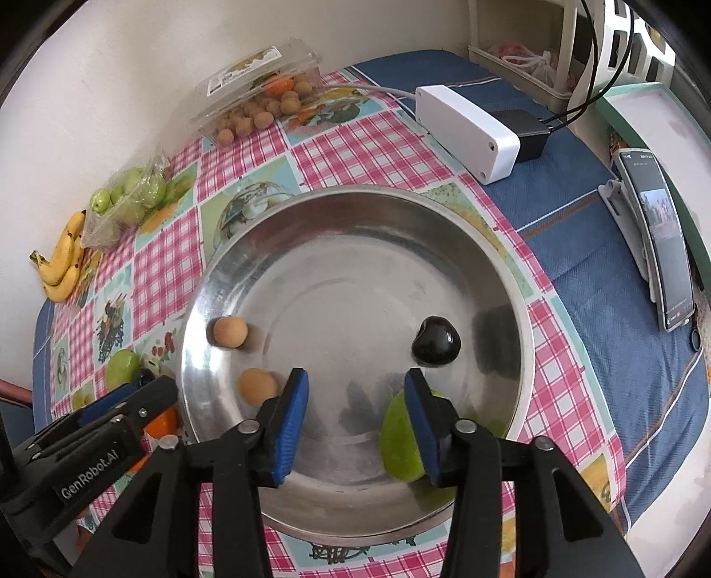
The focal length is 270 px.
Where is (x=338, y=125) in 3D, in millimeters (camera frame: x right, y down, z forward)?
(-18, -201, 257)

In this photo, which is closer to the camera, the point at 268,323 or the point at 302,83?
the point at 268,323

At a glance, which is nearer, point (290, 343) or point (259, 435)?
point (259, 435)

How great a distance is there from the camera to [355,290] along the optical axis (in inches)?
7.67

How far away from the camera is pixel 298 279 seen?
20.6cm

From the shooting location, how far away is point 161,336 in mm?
224

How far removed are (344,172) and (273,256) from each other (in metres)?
0.105

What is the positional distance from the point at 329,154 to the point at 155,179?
0.247 meters

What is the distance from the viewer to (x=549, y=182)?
0.622 ft

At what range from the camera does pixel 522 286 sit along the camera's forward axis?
168 mm

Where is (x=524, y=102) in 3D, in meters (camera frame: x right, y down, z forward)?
(0.225, -0.270, 0.232)

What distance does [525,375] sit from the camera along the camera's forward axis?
12.2 cm

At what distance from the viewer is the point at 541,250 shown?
17.3 cm

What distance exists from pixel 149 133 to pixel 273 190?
0.327 m

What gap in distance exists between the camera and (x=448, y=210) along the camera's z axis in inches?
6.36

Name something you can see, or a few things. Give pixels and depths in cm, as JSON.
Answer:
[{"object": "glossy plum", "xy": [436, 341], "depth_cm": 15.0}, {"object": "green apple", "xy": [400, 440], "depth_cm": 12.9}]

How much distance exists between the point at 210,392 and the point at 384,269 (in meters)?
0.160

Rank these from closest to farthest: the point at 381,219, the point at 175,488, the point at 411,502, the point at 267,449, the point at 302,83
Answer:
the point at 175,488 → the point at 267,449 → the point at 411,502 → the point at 381,219 → the point at 302,83
